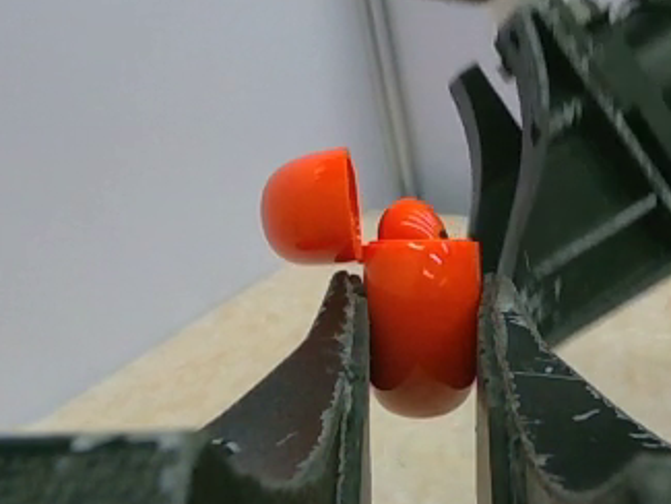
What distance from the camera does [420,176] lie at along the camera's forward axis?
3.603 feet

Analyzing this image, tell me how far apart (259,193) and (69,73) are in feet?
0.846

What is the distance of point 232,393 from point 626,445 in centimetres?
65.6

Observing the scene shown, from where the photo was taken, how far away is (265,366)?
74.6cm

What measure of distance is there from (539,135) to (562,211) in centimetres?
2.6

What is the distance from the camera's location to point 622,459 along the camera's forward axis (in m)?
0.074

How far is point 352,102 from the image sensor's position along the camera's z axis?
1.020 metres

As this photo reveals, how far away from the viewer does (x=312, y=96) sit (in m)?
0.965

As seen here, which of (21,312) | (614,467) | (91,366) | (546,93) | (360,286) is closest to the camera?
(614,467)

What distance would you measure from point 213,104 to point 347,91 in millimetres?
219

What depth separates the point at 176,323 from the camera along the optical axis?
0.856 metres

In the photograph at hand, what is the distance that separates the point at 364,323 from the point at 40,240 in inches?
25.93

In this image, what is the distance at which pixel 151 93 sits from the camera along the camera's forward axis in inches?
31.36

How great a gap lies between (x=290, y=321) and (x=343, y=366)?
2.353 feet

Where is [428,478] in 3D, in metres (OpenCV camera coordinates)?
(0.064, 0.152, 0.552)

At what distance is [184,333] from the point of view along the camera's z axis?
0.849 meters

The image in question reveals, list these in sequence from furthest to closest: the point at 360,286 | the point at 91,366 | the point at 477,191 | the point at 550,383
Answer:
the point at 91,366 → the point at 477,191 → the point at 360,286 → the point at 550,383

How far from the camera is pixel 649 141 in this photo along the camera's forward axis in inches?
10.03

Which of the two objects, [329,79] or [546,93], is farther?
[329,79]

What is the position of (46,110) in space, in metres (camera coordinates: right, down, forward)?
(-0.248, -0.123, 0.719)

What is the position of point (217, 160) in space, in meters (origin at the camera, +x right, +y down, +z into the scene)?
(-0.123, -0.099, 0.870)

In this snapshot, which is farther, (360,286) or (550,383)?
(360,286)
